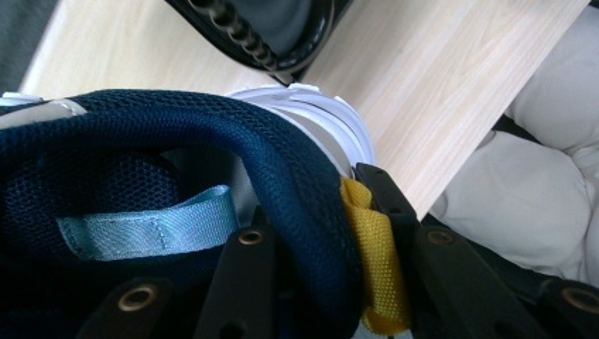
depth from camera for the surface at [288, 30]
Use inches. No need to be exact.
The depth is 12in.
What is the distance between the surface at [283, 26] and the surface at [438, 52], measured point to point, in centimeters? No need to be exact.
About 21cm.
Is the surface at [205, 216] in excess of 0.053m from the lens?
Yes
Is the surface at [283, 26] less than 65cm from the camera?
Yes
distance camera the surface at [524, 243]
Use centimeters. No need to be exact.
That's 47cm.
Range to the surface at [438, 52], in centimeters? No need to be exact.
It's about 38cm away.
